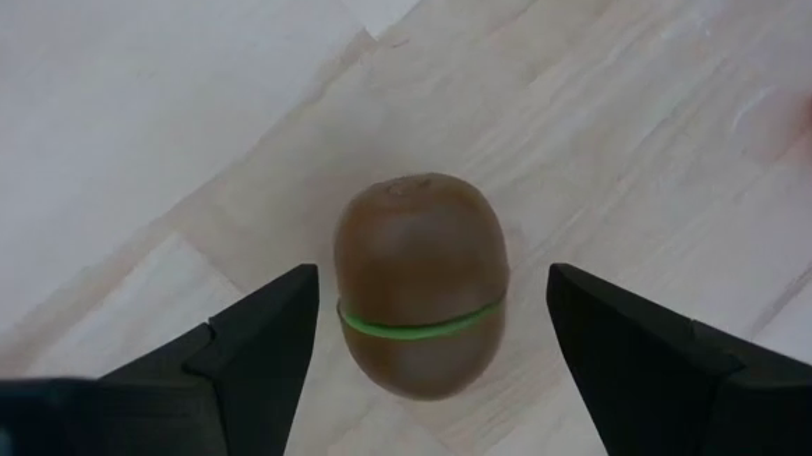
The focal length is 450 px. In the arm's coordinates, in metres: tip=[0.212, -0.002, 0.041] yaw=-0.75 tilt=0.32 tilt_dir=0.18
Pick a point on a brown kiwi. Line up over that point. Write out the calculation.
Brown kiwi: pixel (422, 301)
Where the gripper would land: (430, 280)
Offset right in the image ≈ -0.002 m
Offset up in the image ≈ -0.006 m
Image right, in the arm's axes = (cos(yaw), sin(yaw)) = (cos(-0.75), sin(-0.75)) = (0.732, -0.682)
Image up, in the arm's axes = (-sin(yaw), cos(yaw)) = (0.682, 0.732)
Move = offset right * image right + offset up * image up = -0.002 * (0.732, -0.682) + (-0.006) * (0.682, 0.732) = (-0.006, -0.003) m
Target = tip + move = (0.212, -0.002) + (-0.006, -0.003) = (0.206, -0.005) m
Distance to move = sqrt((-0.006)^2 + (-0.003)^2) = 0.007 m
Lined up before the move (within 0.02 m)? 0.007 < 0.02, so yes
